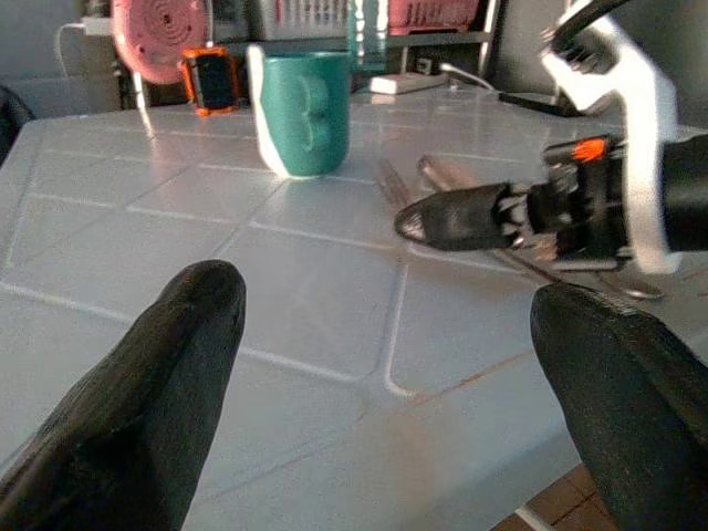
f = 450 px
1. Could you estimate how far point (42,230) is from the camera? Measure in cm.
28.9 cm, roughly.
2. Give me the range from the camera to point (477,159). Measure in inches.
Around 16.2 in.
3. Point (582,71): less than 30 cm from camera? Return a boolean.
True
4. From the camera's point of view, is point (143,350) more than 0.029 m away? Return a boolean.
True
